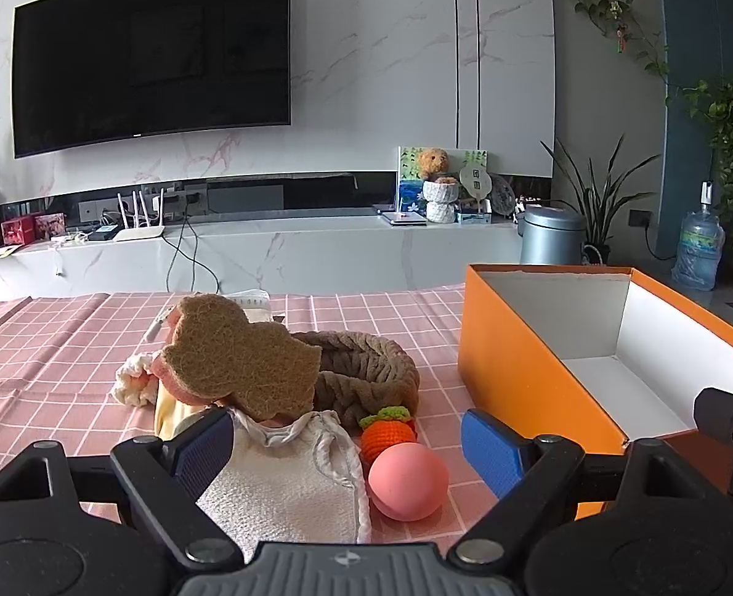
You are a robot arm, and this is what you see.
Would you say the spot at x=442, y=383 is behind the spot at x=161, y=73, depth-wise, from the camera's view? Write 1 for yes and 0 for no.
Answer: 0
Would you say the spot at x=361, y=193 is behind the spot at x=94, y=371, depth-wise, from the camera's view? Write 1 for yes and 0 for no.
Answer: 1
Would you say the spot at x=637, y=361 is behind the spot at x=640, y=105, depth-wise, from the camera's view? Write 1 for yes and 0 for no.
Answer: 0
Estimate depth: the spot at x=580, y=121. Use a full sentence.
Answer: The spot at x=580, y=121 is at a depth of 6.2ft.
